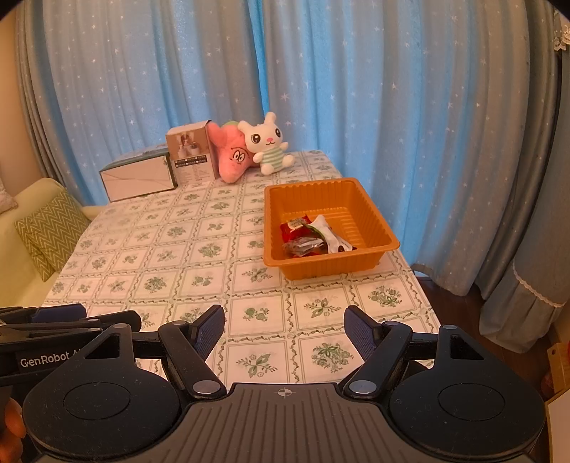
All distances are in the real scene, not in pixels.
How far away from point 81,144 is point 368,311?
5.326 feet

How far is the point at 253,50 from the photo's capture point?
749 millimetres

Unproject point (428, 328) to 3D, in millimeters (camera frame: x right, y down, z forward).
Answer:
(210, 119, 336)

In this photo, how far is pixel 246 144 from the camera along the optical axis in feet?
2.496

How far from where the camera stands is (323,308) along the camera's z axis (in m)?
0.395

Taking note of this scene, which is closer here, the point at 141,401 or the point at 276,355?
the point at 141,401

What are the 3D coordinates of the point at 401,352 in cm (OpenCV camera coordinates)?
(3.6, 3.2, 7.1)

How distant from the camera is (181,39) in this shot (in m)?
0.749

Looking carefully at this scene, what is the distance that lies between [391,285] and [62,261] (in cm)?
147.0

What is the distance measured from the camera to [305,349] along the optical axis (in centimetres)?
34.2

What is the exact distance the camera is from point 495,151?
771mm

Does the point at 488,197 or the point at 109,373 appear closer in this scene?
the point at 109,373

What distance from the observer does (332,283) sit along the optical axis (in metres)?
0.433

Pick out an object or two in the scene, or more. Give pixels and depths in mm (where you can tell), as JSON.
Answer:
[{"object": "orange plastic tray", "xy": [373, 220], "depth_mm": 470}, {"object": "zigzag cushion", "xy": [50, 232]}]

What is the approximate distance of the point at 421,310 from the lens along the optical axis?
0.362m

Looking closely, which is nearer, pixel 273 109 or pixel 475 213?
pixel 273 109

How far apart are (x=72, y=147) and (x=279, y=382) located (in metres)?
1.649

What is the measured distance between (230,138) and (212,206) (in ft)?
0.838
